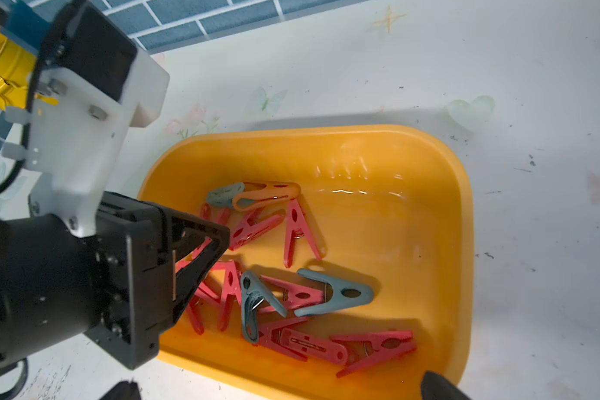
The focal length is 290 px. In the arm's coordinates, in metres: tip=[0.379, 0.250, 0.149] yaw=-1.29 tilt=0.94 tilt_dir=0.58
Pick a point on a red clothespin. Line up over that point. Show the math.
Red clothespin: at (396, 339)
Where the gripper would land: (340, 377)
Gap right in the picture ≈ 0.039 m
Gap up in the picture ≈ 0.023 m
Picture right, in the arm's axes = (cos(yaw), sin(yaw)) = (cos(-1.29), sin(-1.29)) = (0.277, -0.961)
Picture up, in the arm's axes = (-sin(yaw), cos(yaw)) = (0.961, 0.277)
Move = gap right · picture right + gap up · picture up = 0.039 · (0.277, -0.961) + 0.023 · (0.961, 0.277) = (0.033, -0.031) m
Goal = tip + move = (0.379, 0.250) + (0.033, -0.031) = (0.412, 0.219) m
Distance to move = √(0.033² + (-0.031)²) = 0.045 m
Lined up before moving (within 0.02 m)? 0.045 ≥ 0.02, so no
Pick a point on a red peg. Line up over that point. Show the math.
Red peg: at (249, 229)
Where the gripper would land: (340, 377)
Gap right in the picture ≈ -0.076 m
Gap up in the picture ≈ 0.113 m
Picture right, in the arm's axes = (cos(yaw), sin(yaw)) = (cos(-1.29), sin(-1.29)) = (0.277, -0.961)
Picture up, in the arm's axes = (-sin(yaw), cos(yaw)) = (0.961, 0.277)
Move = gap right · picture right + gap up · picture up = -0.076 · (0.277, -0.961) + 0.113 · (0.961, 0.277) = (0.088, 0.104) m
Goal = tip + move = (0.379, 0.250) + (0.088, 0.104) = (0.467, 0.354) m
Distance to move = √(0.088² + 0.104²) = 0.136 m
Lined up before moving (within 0.02 m)? 0.136 ≥ 0.02, so no
